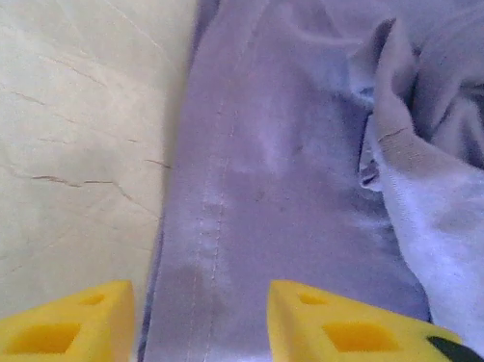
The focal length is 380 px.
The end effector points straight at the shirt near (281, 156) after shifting 3.3 cm to the right and 0.6 cm up.
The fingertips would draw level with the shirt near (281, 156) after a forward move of 6.9 cm.
